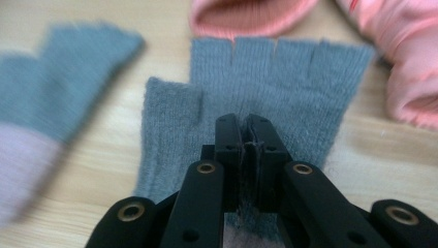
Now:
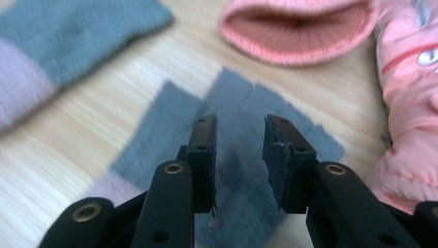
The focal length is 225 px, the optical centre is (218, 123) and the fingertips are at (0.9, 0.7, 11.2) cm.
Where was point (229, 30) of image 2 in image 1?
[202, 26]
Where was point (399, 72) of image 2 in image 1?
[365, 3]
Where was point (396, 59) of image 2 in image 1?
out of view
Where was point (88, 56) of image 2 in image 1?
[80, 103]
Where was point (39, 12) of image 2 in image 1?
[17, 87]
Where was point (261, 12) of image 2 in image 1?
[224, 1]
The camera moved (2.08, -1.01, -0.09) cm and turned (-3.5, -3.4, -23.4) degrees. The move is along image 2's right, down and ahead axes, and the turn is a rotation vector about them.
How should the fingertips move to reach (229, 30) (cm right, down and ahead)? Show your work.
Same point in image 1: (202, 26)
Lens distortion: small
Without the rotation = (202, 26) rotated by (3.5, 3.4, 23.4) degrees = (259, 14)
Shift in x = 259 - 229 = 30 px
Pixels from centre = 259 - 218 = 41 px
Depth = (focal length × move right - pixels from centre × move ahead) / shift = (225 × 2.08 - 41 × (-0.09)) / 30 = (468 - (-3.69)) / 30 = 471.69 / 30 = 15.7 cm
Right of the camera = (x - centre x) × depth / focal length = (229 - 218) × 15.7 / 225 = 0.8 cm
Down from the camera = (y - centre y) × depth / focal length = (30 - 123) × 15.7 / 225 = -6.5 cm
Offset = (right, down, depth) - fingertips = (0.8, -6.5, 15.7) - (0.9, 0.7, 11.2) = (-0.1, -7.2, 4.5) cm
Is that point where the fingertips would close? no
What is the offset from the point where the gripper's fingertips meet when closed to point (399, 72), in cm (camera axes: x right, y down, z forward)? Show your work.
Same point in image 1: (365, 3)
Lens distortion: small
Without the rotation = (365, 3) rotated by (3.5, 3.4, 23.4) degrees = (431, 56)
Shift in x = 431 - 399 = 32 px
Pixels from centre = 431 - 218 = 213 px
Depth = (focal length × move right - pixels from centre × move ahead) / shift = (225 × 2.08 - 213 × (-0.09)) / 32 = (468 - (-19.17)) / 32 = 487.17 / 32 = 15.2 cm
Right of the camera = (x - centre x) × depth / focal length = (399 - 218) × 15.2 / 225 = 12.2 cm
Down from the camera = (y - centre y) × depth / focal length = (72 - 123) × 15.2 / 225 = -3.4 cm
Offset = (right, down, depth) - fingertips = (12.2, -3.4, 15.2) - (0.9, 0.7, 11.2) = (11.3, -4.1, 4.0) cm
Is that point where the fingertips would close? no
